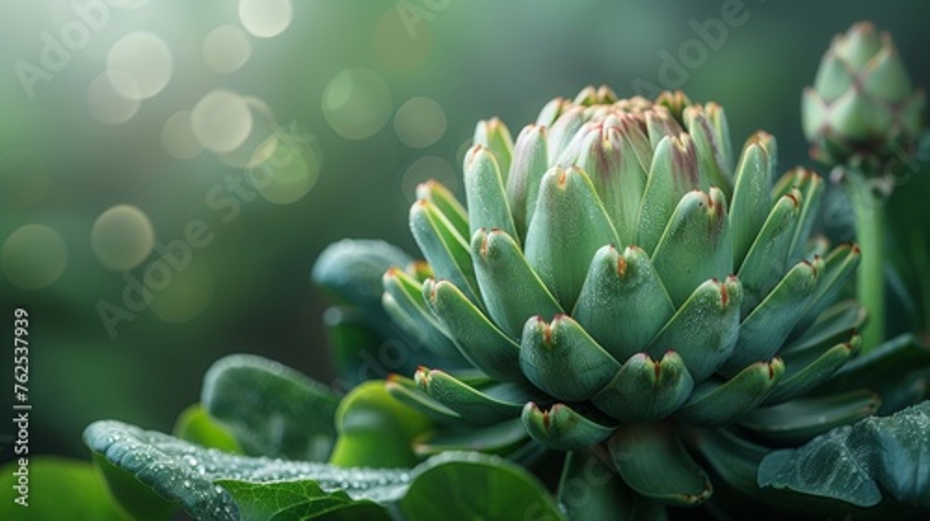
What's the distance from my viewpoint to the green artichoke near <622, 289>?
41.3 centimeters

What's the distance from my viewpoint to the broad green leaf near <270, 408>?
50.9 centimeters

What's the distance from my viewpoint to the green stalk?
50.9 centimeters

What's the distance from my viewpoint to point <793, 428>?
44.4 centimeters

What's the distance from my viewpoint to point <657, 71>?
69.1 centimeters

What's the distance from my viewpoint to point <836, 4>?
69.8 centimeters

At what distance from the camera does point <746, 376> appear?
41.9 centimeters

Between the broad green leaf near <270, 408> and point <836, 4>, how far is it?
29.3 centimeters

